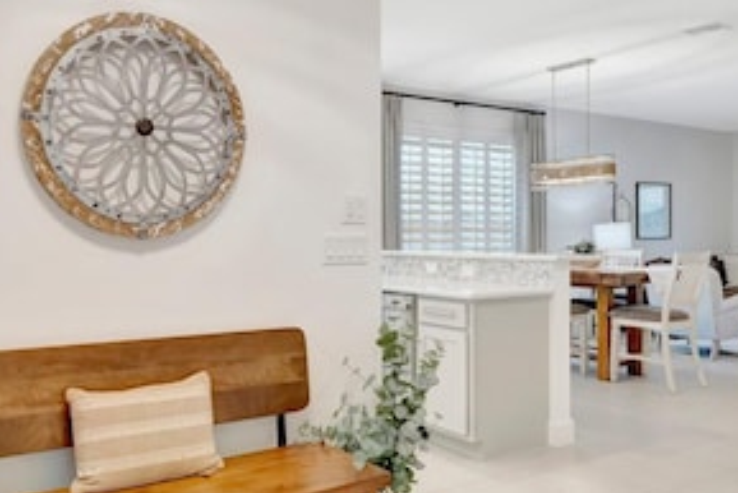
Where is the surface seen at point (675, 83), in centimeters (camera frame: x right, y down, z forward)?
(305, -164, 755)

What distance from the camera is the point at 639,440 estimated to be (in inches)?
170

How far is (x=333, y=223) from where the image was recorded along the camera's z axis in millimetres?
2769

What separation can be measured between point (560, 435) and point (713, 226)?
8.08 m

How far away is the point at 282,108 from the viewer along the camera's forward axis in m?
2.63

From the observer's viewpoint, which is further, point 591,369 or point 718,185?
point 718,185

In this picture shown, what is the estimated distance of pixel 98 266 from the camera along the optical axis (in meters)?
2.24

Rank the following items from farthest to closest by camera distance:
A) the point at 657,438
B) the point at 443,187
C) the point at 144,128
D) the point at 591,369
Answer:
the point at 443,187 → the point at 591,369 → the point at 657,438 → the point at 144,128

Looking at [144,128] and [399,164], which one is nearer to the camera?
[144,128]

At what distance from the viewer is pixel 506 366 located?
4.03 metres

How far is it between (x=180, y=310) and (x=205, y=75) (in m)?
0.79

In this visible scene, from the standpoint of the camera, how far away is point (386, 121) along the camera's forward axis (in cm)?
741

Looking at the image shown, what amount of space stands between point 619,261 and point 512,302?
427 cm

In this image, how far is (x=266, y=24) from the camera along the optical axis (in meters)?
2.60

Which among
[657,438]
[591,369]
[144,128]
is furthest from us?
[591,369]

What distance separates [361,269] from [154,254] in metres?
0.83

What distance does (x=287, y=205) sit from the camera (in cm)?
265

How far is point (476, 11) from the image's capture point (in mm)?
5096

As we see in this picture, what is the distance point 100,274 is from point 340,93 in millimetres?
1128

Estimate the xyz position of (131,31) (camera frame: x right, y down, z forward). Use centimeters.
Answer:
(-75, -67, 225)

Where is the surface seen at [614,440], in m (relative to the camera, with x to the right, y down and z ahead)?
(1.41, 1.13, 4.31)

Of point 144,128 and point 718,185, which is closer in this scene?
point 144,128

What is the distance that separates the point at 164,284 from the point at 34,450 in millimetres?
640
